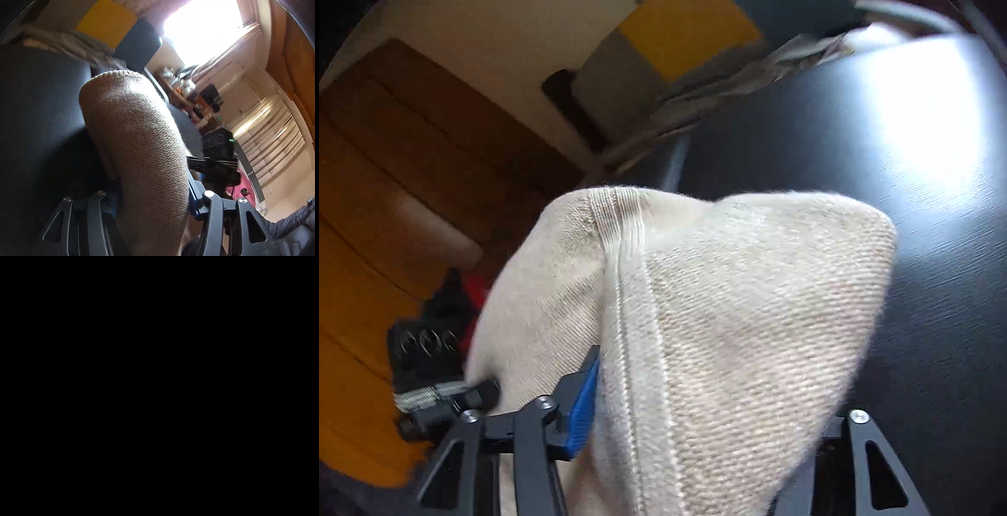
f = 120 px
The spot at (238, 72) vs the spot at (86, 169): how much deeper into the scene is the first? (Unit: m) 1.95 m
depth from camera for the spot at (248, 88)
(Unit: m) 2.21 m
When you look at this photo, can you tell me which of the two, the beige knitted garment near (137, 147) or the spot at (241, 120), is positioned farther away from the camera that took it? The spot at (241, 120)
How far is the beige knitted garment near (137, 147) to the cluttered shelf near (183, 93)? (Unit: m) 1.63 m
